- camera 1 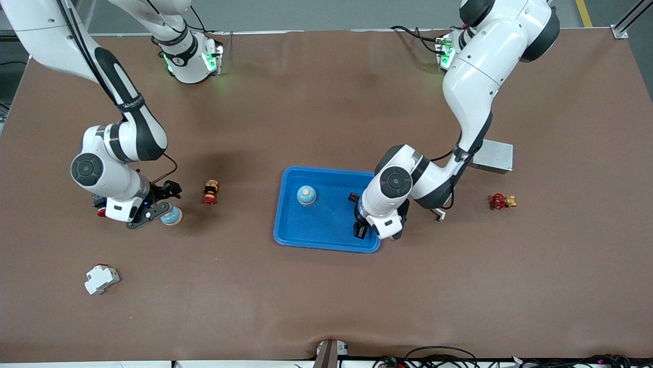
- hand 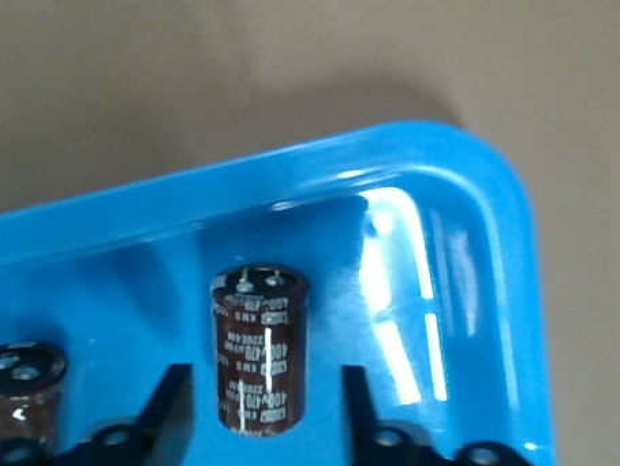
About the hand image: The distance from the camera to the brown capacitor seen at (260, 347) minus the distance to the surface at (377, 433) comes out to 2.5 centimeters.
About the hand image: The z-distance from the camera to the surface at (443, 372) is 19.2 centimeters.
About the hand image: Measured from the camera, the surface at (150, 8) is 15.0 centimeters away.
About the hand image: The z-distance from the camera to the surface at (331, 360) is 18.8 centimeters.
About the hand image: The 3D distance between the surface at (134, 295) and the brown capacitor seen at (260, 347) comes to 5.4 centimeters.
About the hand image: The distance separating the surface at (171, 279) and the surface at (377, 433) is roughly 8.6 centimeters.
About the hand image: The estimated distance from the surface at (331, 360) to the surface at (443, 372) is 4.1 centimeters.
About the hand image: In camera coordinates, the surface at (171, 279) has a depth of 17.3 centimeters.
